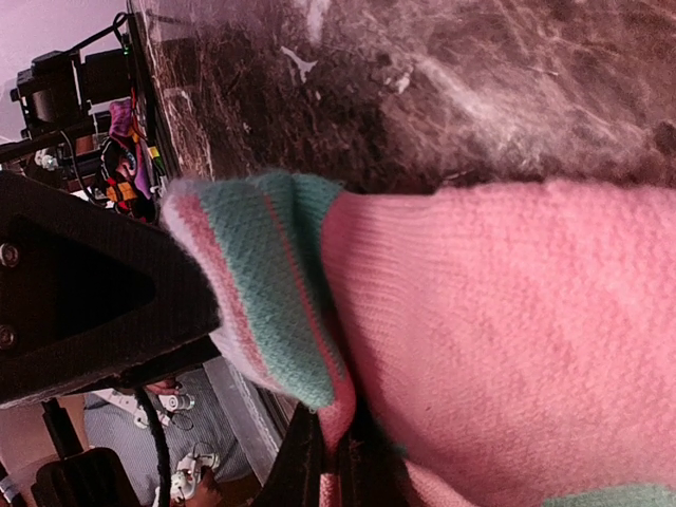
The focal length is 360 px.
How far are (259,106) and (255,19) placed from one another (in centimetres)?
2.9

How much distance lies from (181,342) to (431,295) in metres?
0.050

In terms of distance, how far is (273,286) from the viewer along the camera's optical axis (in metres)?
0.072

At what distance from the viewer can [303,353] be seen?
75 mm

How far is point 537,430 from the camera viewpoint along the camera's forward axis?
46 millimetres

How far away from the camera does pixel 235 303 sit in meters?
0.070

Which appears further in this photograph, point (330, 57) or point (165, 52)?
point (165, 52)

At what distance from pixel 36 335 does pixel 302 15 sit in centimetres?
10.3

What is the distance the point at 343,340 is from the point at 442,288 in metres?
0.029

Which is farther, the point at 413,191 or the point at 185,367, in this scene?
the point at 185,367

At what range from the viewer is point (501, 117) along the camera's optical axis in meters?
0.044

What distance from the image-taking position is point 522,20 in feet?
0.115

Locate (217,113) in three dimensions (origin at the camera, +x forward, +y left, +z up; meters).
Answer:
(0.148, 0.050, 0.062)

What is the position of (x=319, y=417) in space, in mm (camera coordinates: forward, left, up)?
(76, 2, -37)

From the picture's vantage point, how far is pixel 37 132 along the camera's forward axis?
0.949ft

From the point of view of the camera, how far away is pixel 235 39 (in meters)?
0.110

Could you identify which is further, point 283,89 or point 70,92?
point 70,92
